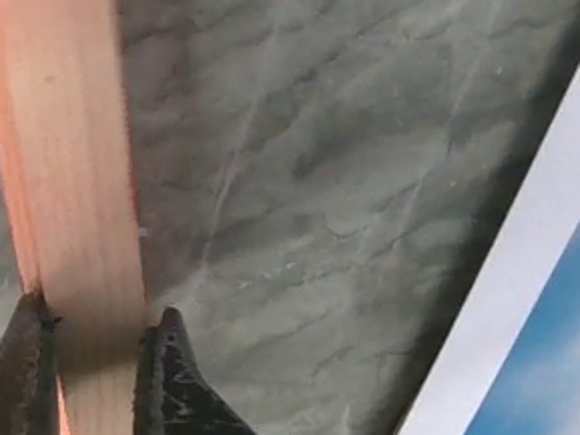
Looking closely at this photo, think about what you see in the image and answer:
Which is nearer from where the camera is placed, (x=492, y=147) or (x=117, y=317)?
(x=117, y=317)

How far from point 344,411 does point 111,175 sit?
94mm

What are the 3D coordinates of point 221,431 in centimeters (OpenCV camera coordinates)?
(-0.7, 2.2, 8.9)

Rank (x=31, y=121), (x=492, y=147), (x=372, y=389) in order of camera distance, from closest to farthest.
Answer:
1. (x=31, y=121)
2. (x=492, y=147)
3. (x=372, y=389)

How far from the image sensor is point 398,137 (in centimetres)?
15.4

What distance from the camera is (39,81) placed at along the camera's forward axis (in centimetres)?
10.6

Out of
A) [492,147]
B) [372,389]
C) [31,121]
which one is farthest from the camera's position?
[372,389]

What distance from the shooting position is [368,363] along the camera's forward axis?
18.2 cm

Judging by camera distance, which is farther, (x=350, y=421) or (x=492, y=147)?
(x=350, y=421)

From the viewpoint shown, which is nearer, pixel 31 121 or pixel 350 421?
pixel 31 121

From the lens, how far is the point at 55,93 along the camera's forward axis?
0.108 meters

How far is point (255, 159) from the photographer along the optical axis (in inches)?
5.85

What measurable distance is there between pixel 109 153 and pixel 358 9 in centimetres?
4.9

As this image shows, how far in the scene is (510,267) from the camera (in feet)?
0.547

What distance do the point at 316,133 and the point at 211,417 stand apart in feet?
0.221

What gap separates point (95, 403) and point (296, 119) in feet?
0.220

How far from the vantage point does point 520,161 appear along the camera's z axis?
16.4 centimetres

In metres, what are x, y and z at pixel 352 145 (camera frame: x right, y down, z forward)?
(0.010, -0.012, 0.152)

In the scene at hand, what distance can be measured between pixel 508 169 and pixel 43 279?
0.286 ft

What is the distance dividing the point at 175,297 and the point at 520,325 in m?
0.067

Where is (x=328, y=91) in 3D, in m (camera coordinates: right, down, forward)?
(0.006, -0.021, 0.145)

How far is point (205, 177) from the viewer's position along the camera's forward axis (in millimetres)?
148

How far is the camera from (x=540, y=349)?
18.0 cm
